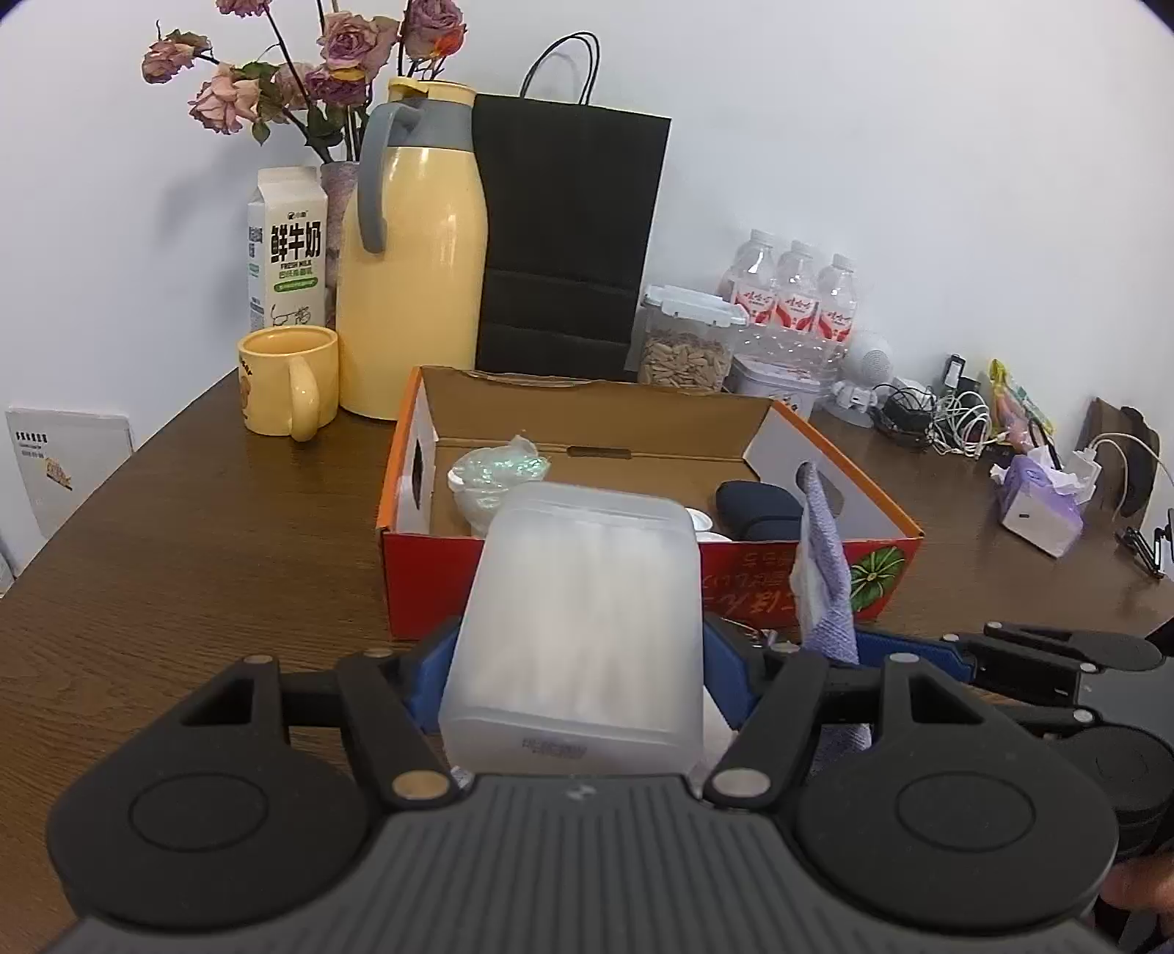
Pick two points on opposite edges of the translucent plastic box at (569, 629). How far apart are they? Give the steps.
Real span ≈ 5.8 cm
Edges: (460, 625), (702, 635)
Span in the image = √((702 − 460)² + (635 − 625)²) = 242 px
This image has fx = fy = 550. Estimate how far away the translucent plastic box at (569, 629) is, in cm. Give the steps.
Depth = focal length × real span / span in the image = 550 × 5.8 / 242 = 13.2 cm
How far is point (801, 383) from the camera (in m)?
0.620
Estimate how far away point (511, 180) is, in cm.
51.4
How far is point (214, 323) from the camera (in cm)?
64.7
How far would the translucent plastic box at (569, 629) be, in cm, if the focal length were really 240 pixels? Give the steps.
Depth = focal length × real span / span in the image = 240 × 5.8 / 242 = 5.8 cm
